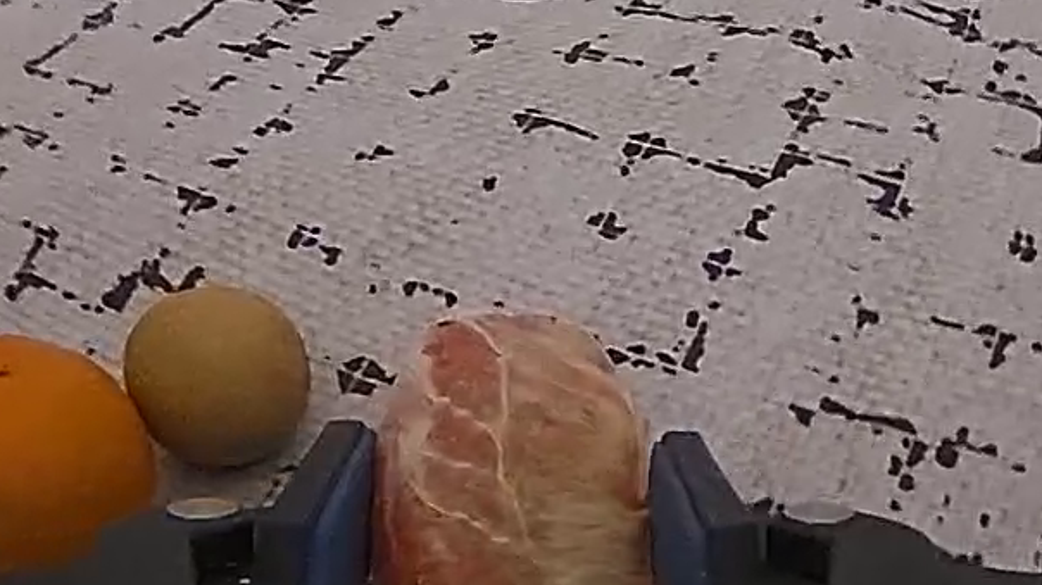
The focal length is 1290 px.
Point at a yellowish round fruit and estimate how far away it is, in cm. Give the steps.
Location: (211, 364)
Edges: (180, 293), (263, 460)
Size in the image = sqrt((263 - 180)**2 + (460 - 293)**2) = 186 px
Real size ~ 2.6 cm
Distance = focal length * real size / size in the image = 1290 * 2.6 / 186 = 18.0 cm
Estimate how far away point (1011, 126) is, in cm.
21.7
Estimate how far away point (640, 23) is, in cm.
25.2
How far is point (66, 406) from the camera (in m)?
0.15
